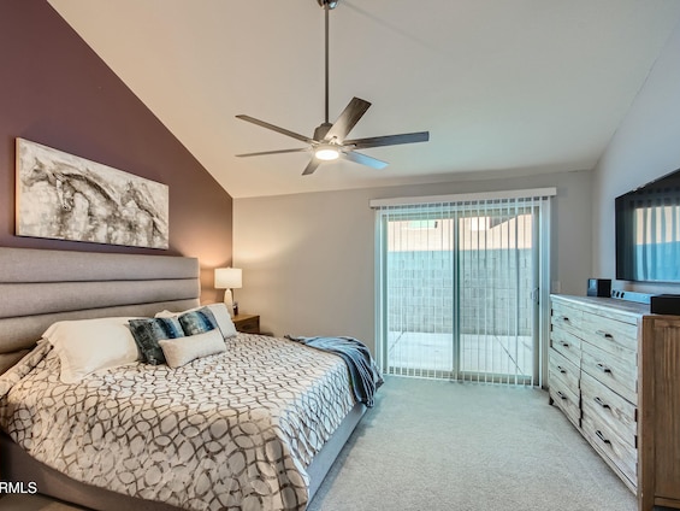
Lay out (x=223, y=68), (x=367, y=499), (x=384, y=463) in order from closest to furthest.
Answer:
(x=367, y=499) < (x=384, y=463) < (x=223, y=68)

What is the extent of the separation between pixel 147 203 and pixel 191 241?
0.76 m

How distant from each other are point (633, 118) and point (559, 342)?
2.03 meters

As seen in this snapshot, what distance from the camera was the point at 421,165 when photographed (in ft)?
13.0

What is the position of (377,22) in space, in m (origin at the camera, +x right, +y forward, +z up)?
(0.26, 2.48, 1.65)

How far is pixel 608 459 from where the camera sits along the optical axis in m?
2.29

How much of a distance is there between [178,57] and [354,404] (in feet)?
10.5

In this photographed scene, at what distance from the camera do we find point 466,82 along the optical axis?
2.90 metres

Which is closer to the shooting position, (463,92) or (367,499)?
(367,499)

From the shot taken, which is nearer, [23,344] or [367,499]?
[367,499]

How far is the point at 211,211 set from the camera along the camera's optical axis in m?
4.53

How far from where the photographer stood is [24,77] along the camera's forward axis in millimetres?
2528

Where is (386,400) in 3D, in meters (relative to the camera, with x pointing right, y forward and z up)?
(0.47, 3.51, -1.46)

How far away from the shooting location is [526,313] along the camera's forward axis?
12.9ft

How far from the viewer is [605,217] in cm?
346

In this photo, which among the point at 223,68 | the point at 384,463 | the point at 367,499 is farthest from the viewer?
the point at 223,68

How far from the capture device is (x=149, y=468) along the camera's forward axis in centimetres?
167

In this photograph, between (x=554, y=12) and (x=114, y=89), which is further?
(x=114, y=89)

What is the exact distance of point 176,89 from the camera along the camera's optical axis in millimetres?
3283

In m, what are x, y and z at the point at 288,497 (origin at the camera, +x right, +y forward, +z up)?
(-0.23, 1.54, -1.07)

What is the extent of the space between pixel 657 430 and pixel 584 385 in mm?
794

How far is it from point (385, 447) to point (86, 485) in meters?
1.86

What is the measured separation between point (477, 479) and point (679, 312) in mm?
1499
